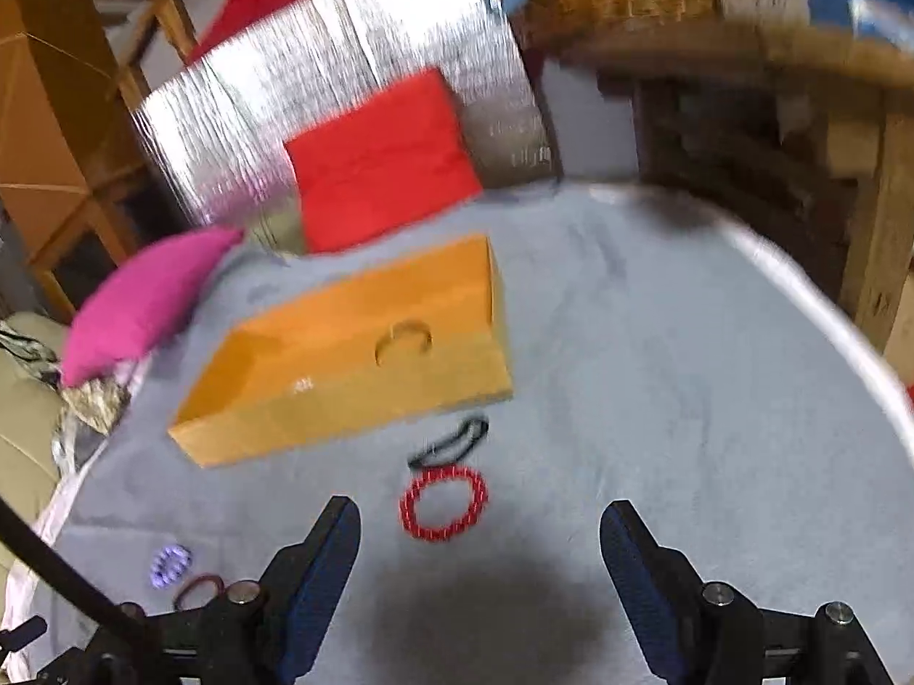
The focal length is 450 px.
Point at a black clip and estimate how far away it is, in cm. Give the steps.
Pixel: (474, 426)
Edge pixels: (420, 471), (488, 423)
Span in the image = √((488 - 420)² + (471 - 423)²) = 83 px
Physical span ≈ 6.3 cm
Distance = focal length · physical span / span in the image = 450 · 6.3 / 83 = 34.2 cm
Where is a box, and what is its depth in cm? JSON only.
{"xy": [405, 337], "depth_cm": 46.8}
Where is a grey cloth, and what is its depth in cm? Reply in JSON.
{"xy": [482, 678], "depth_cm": 20.6}
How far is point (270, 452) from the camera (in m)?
0.407
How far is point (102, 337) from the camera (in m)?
0.583
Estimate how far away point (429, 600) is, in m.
0.250
